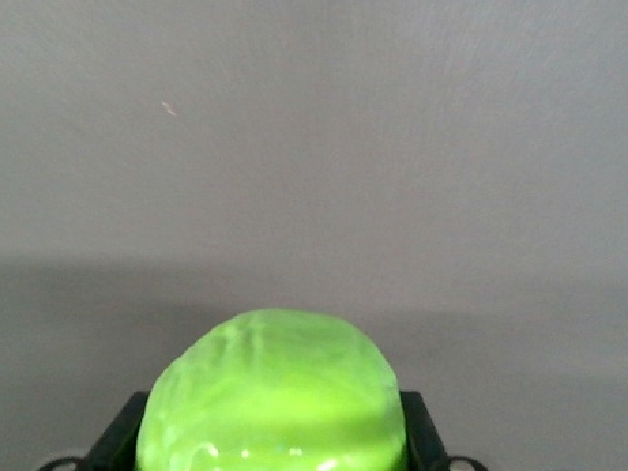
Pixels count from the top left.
depth from camera for pixel (422, 4)
Use centimeters. Roughly is fine. Number only.
24
how far pixel (18, 364) from pixel (123, 140)
Use centimeters. Roughly is fine. Number only.
13
Calculate the distance from pixel (616, 404) to pixel (578, 14). Use centimeters. Roughly is fine. Number only.
20
What's the range from the camera to pixel (616, 404) (centimeters)? Roughly is fine. Number only.
28
depth of pixel (578, 14)
Use centimeters. Roughly is fine. Number only.
25
